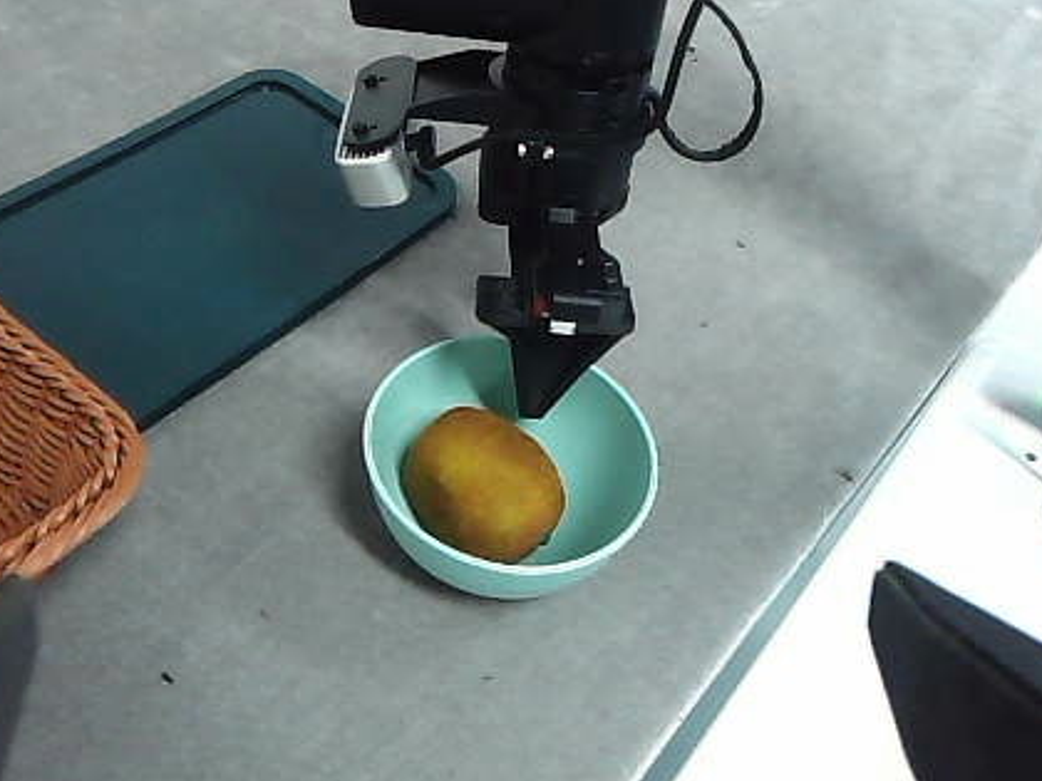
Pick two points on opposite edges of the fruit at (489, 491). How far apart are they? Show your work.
Real size: about 6.6 cm
Edges: (420, 439), (547, 534)
Apparent size = sqrt((547 - 420)^2 + (534 - 439)^2) = 159 px
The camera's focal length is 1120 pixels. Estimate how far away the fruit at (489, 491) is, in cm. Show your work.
Distance = focal length * real size / apparent size = 1120 * 6.6 / 159 = 46.5 cm
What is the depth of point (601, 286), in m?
0.452
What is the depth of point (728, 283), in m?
0.621
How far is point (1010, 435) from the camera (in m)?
0.566
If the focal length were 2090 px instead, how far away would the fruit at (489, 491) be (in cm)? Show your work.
Distance = focal length * real size / apparent size = 2090 * 6.6 / 159 = 86.8 cm
